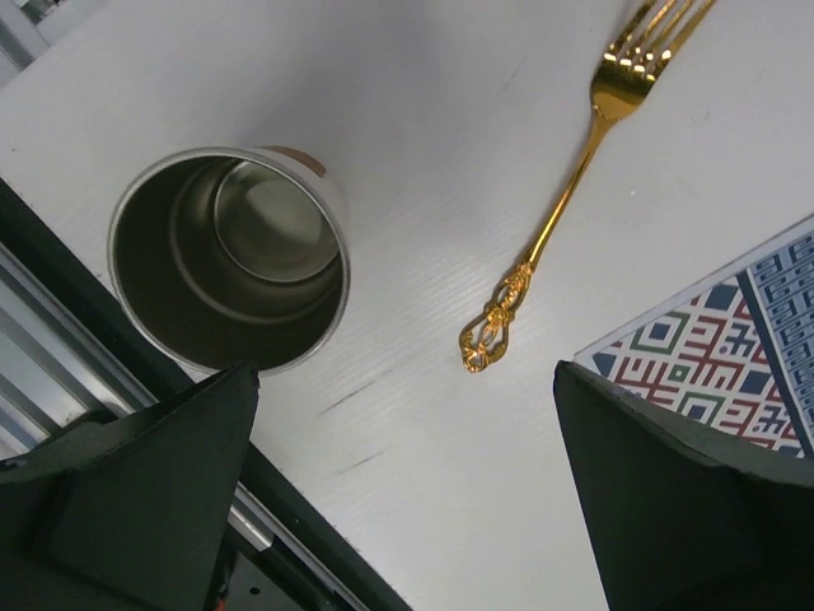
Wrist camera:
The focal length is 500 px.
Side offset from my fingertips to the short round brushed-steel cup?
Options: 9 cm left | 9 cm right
9 cm left
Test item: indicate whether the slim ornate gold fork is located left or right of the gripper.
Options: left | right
right
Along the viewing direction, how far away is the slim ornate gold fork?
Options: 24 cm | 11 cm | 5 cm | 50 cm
24 cm
